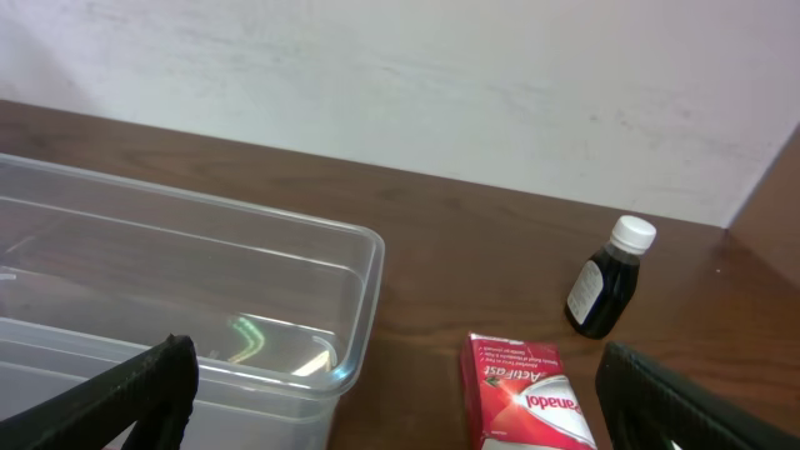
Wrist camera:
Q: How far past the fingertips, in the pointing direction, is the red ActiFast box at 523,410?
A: The gripper's remaining advance to be level with the red ActiFast box at 523,410 is 10.6 centimetres.
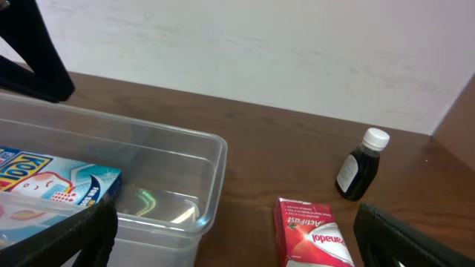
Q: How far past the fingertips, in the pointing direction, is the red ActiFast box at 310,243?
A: The gripper's remaining advance to be level with the red ActiFast box at 310,243 is 10.6 centimetres.
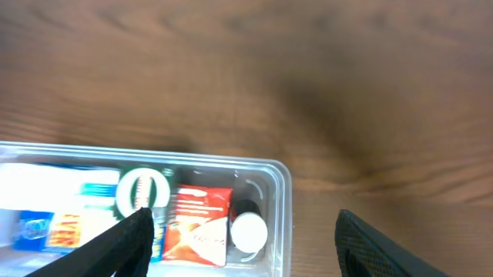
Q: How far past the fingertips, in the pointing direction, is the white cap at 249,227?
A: The gripper's remaining advance to be level with the white cap at 249,227 is 9.0 centimetres.
